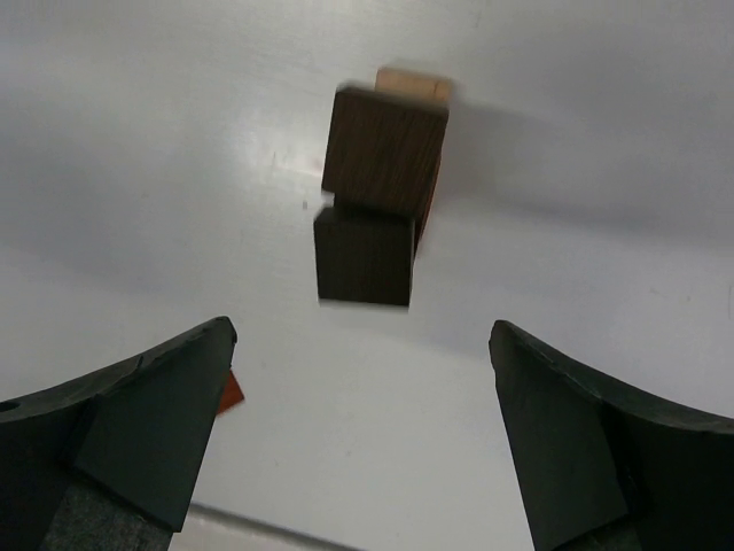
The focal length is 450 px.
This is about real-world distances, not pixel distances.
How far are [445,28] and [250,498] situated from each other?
1.138 feet

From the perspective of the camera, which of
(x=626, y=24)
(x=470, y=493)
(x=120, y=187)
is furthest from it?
(x=470, y=493)

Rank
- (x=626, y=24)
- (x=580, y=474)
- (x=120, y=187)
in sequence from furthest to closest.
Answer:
1. (x=120, y=187)
2. (x=626, y=24)
3. (x=580, y=474)

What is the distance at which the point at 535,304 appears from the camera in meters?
0.235

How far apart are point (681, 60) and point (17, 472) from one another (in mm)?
232

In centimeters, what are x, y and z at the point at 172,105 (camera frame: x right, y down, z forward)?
(-9.6, -7.9, 21.1)

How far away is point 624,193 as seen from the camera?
0.202 metres

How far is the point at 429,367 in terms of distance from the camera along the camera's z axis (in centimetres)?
26.4

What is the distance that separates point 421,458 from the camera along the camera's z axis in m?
0.301

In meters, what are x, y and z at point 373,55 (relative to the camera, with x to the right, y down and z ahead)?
(-0.001, -0.092, 0.189)

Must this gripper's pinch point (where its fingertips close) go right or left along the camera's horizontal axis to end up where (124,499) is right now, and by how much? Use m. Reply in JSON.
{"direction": "left", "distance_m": 0.045}

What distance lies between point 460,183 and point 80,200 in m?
0.203

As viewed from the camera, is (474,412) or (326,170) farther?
(474,412)

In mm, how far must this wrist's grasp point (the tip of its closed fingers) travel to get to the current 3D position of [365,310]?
102

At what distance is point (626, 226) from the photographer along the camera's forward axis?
0.208m

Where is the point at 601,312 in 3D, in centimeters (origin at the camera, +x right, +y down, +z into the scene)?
(11.6, 2.1, 23.1)

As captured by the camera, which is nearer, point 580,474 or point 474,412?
point 580,474

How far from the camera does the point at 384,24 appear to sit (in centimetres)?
18.3

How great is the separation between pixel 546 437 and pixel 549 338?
6.01 inches

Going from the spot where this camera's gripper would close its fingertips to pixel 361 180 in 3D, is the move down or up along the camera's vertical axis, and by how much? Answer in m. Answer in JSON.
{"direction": "up", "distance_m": 0.044}

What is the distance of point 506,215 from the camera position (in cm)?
21.4

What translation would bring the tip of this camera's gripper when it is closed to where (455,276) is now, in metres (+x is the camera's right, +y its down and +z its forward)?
(0.046, -0.017, 0.084)

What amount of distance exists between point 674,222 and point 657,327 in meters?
0.059

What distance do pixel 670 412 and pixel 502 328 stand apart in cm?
6.3

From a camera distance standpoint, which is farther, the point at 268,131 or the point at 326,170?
the point at 268,131

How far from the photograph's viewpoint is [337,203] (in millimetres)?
138

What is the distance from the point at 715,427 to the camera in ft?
0.202
